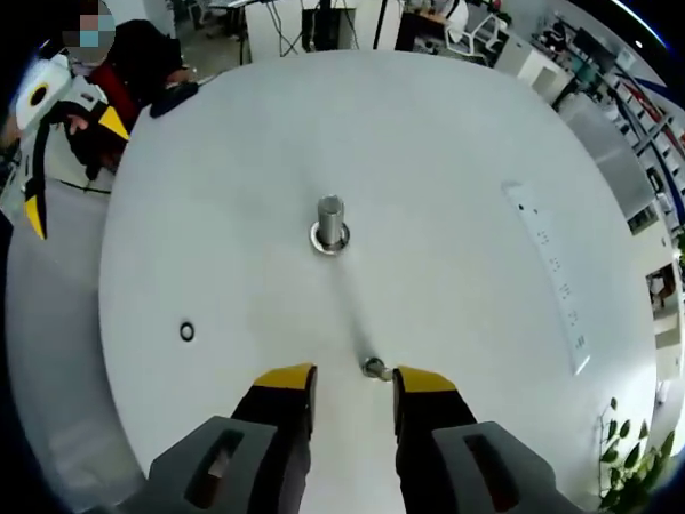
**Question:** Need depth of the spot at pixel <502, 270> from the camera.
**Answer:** about 0.231 metres

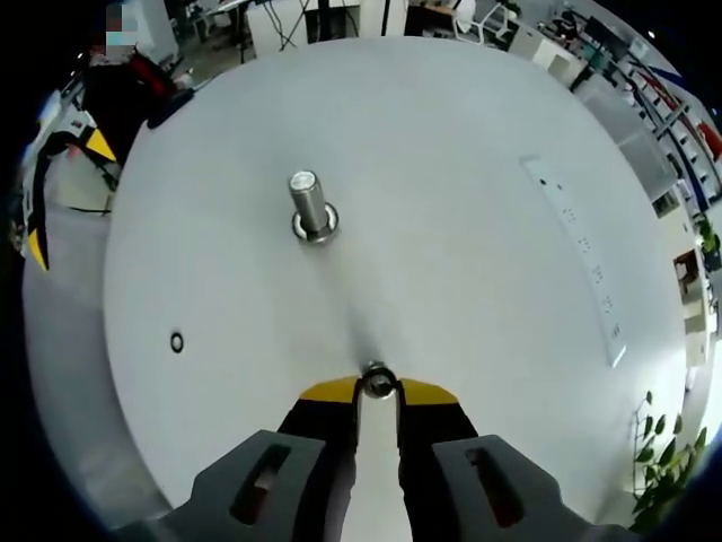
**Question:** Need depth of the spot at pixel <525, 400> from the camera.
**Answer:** about 0.157 metres

